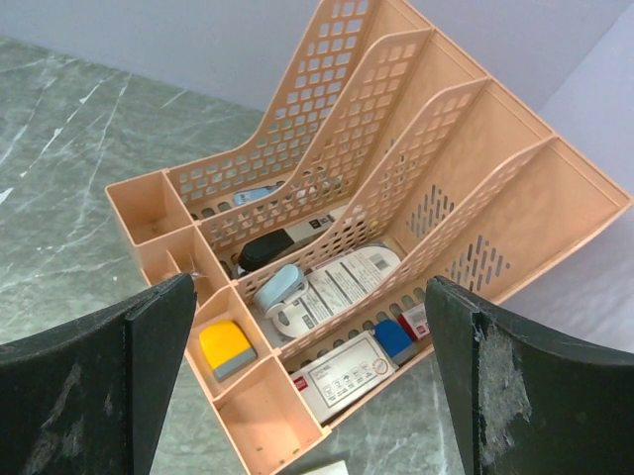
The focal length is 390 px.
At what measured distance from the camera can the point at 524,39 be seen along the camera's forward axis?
50.0 cm

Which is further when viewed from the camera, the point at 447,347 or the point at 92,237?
the point at 92,237

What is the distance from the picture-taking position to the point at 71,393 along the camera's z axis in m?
0.074

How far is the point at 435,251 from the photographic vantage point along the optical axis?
43.8cm

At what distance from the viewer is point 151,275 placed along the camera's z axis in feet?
1.423

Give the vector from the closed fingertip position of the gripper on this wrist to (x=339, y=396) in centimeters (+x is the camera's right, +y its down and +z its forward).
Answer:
(1.8, 14.8, 24.6)

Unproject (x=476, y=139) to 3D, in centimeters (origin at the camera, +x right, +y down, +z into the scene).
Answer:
(15.4, -9.6, 39.1)

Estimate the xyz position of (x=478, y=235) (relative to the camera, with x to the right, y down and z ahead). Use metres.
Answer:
(0.173, 0.000, 0.436)

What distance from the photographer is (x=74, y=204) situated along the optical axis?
48.4 centimetres

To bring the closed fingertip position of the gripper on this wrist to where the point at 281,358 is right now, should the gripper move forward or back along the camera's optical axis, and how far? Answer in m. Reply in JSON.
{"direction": "forward", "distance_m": 0.251}

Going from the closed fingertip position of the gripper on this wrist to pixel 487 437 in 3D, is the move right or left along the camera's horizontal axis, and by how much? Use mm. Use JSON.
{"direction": "right", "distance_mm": 44}

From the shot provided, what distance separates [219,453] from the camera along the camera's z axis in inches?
14.84

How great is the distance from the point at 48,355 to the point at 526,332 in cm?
9.8

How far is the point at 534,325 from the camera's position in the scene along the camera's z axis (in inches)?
3.77

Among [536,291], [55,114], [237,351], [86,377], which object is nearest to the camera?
[86,377]

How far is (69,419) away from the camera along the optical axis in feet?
0.242

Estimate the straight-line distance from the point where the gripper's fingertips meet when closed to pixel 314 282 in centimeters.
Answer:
32.6

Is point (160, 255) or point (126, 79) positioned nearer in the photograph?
point (160, 255)

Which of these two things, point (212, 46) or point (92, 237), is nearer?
point (92, 237)

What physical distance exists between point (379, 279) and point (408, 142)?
6.79 inches

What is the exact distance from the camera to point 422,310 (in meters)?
0.503

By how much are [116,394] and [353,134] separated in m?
0.406

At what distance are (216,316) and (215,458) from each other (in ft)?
0.449

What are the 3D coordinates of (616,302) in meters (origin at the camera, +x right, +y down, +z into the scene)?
(0.272, 0.063, 0.358)

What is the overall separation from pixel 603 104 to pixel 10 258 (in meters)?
0.694

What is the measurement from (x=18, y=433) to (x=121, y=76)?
0.693 meters

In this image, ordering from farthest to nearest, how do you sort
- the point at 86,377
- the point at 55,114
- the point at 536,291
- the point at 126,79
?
the point at 126,79
the point at 55,114
the point at 536,291
the point at 86,377
